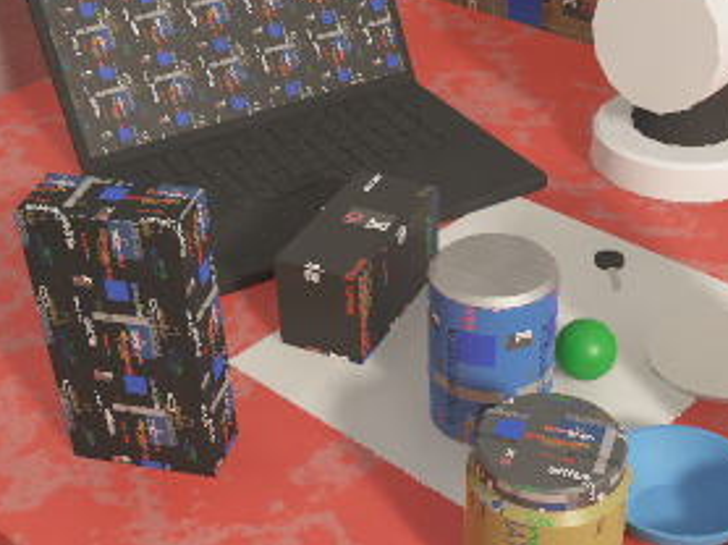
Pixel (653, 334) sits 80.5cm from the camera.
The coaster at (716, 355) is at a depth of 78.4cm.
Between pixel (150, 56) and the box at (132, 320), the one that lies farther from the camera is pixel (150, 56).
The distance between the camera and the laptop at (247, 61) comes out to 106.0cm.
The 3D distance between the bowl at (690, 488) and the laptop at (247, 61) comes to 55.8cm.
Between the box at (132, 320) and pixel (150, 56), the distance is 42.2cm.
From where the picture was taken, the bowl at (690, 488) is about 68.5cm away.
